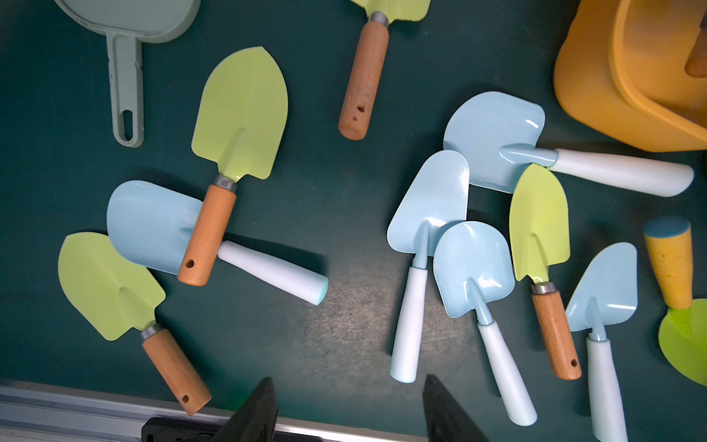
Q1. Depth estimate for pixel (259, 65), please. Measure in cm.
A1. 20

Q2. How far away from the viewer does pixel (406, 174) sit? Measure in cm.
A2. 23

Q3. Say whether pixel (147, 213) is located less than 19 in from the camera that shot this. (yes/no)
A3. Yes.

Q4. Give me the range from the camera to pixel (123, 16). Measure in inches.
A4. 8

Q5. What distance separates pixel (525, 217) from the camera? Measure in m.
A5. 0.23

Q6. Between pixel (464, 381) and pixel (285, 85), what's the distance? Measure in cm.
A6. 33

